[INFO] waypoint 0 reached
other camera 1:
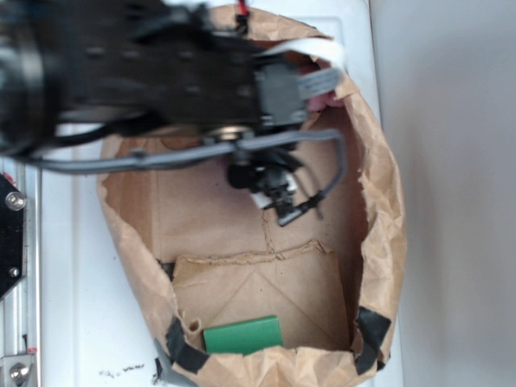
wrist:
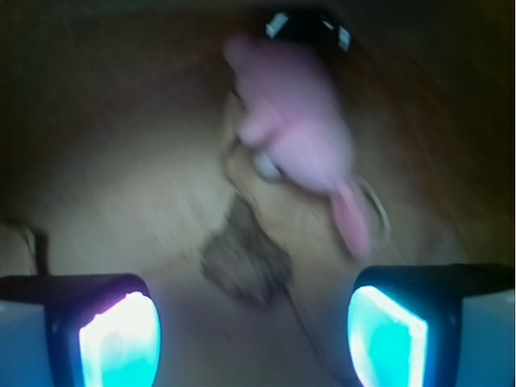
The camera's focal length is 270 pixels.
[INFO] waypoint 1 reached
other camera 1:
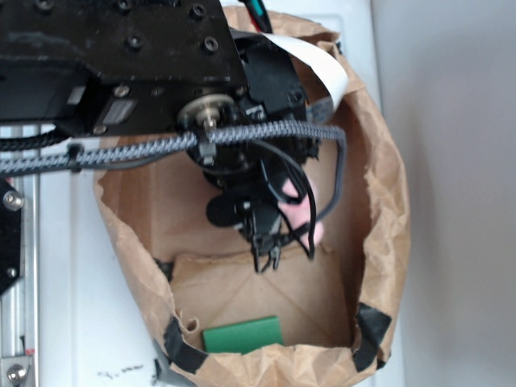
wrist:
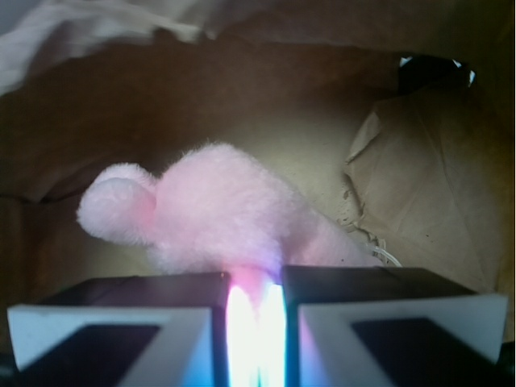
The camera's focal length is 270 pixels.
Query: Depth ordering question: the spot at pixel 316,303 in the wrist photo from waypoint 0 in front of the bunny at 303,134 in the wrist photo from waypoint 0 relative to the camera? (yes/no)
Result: No
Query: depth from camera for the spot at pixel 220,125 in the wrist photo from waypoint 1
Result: Maybe 0.163 m.
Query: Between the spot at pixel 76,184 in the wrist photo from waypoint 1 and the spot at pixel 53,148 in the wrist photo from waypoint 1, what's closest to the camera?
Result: The spot at pixel 53,148 in the wrist photo from waypoint 1, by the look of it.
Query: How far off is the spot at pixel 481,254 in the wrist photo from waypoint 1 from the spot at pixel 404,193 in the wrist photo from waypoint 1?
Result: Straight line: 0.052 m.
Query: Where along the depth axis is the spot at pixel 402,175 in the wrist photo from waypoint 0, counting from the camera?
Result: Close to 0.120 m.
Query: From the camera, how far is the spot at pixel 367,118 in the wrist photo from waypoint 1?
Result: I'd estimate 0.156 m.
